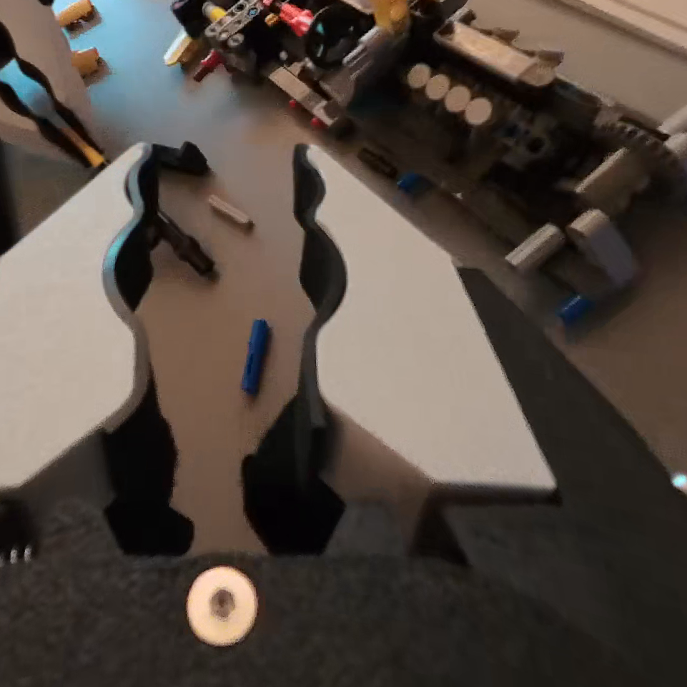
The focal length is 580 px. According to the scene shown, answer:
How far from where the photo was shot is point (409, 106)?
0.197 metres

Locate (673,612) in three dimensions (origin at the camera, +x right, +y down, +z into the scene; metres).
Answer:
(0.028, 0.022, 0.066)

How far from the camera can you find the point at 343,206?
10.8 centimetres

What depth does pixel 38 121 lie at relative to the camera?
20.2 cm

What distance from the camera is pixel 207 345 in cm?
20.3

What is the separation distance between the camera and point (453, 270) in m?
0.098

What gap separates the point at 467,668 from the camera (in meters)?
0.056

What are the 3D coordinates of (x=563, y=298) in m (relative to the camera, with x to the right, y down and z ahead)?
(0.061, -0.016, 0.182)

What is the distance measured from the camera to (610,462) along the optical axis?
0.252 ft

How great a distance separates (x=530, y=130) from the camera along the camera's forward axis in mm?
165

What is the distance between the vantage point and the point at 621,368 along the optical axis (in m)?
0.173

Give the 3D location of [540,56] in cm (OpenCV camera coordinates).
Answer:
(5.5, -8.3, 16.3)
